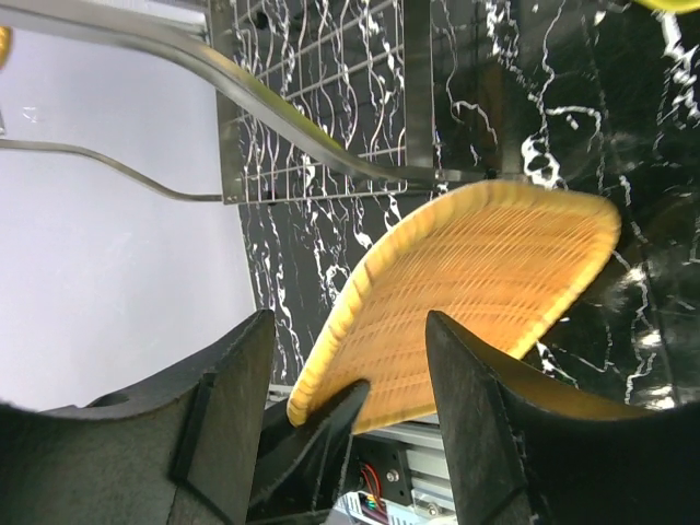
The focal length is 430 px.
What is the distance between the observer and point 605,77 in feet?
0.905

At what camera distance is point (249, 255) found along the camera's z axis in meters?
0.731

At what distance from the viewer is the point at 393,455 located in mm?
476

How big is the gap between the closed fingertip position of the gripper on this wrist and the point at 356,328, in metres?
0.067

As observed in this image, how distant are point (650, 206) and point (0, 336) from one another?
0.772 metres

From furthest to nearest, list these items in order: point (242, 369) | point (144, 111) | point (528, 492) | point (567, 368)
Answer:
point (144, 111), point (567, 368), point (242, 369), point (528, 492)

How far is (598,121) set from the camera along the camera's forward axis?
282 millimetres

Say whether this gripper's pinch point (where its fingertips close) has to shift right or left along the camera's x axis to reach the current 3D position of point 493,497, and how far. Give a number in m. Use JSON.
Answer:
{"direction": "right", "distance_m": 0.028}

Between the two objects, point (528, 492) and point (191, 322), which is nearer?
point (528, 492)

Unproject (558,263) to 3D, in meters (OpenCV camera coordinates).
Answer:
(0.126, -0.003, 0.263)

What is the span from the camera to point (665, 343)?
26.6cm

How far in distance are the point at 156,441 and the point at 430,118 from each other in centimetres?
31.1

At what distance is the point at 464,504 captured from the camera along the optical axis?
104 mm

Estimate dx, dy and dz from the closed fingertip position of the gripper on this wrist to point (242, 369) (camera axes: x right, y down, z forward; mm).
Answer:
(-27, 6, -41)

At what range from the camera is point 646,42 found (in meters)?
0.256

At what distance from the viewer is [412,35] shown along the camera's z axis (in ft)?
1.013

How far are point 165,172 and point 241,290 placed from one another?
9.91 inches

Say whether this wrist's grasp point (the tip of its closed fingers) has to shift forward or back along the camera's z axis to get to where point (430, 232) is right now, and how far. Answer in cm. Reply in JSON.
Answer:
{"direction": "forward", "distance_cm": 4.5}

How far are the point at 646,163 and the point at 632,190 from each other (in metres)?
0.018

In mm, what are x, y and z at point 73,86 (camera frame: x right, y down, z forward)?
(-465, -299, 701)

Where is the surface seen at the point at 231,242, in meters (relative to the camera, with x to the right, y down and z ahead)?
(-0.227, -0.046, 0.792)

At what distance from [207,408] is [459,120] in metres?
0.346

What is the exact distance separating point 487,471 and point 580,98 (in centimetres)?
28.7

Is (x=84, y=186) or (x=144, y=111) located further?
(x=144, y=111)

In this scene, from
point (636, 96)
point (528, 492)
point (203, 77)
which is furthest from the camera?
point (636, 96)

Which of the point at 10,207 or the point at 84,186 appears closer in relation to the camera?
the point at 10,207

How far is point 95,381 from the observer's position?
2.147 feet
